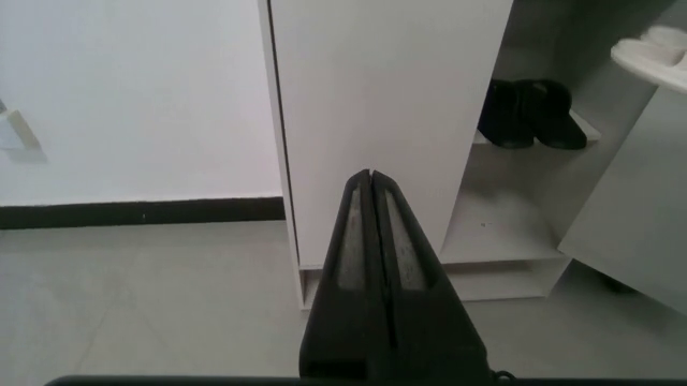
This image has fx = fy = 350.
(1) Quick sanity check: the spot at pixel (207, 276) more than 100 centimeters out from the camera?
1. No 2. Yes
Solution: 1
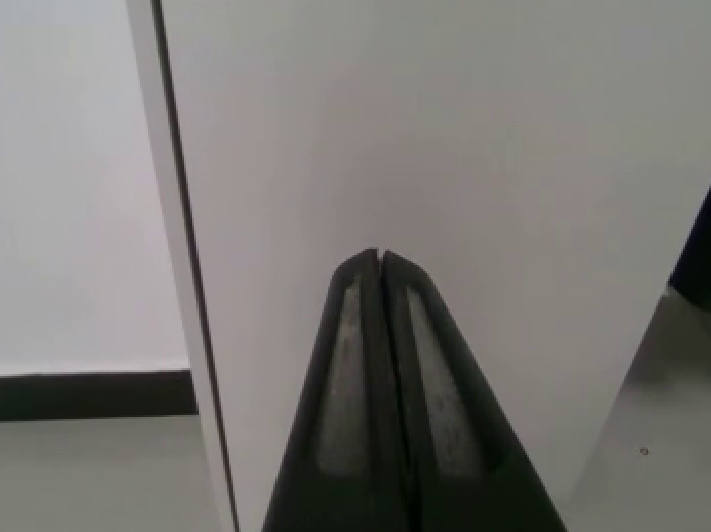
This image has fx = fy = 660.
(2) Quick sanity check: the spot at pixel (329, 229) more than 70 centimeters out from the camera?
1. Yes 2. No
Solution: 2
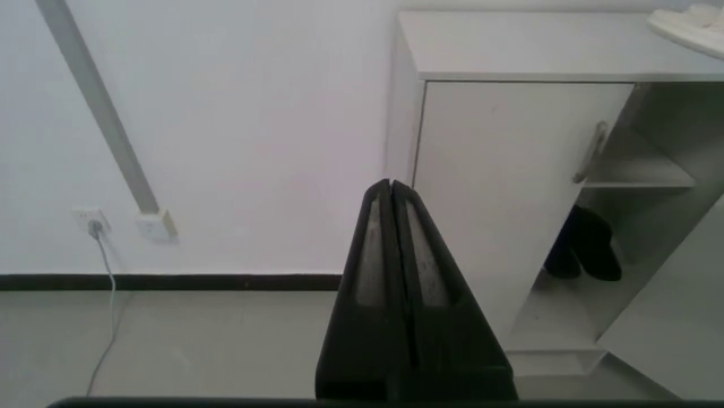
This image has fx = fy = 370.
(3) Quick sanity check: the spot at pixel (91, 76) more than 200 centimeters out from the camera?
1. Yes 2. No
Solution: 2
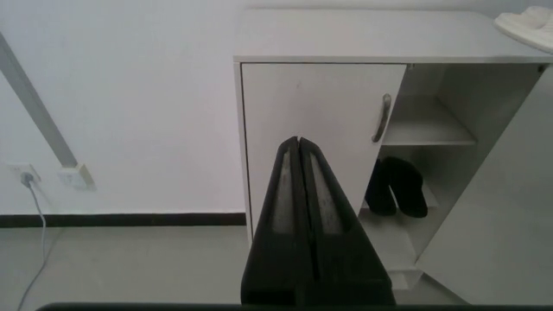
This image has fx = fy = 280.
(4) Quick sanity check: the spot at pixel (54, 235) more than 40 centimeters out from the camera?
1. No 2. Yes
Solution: 2
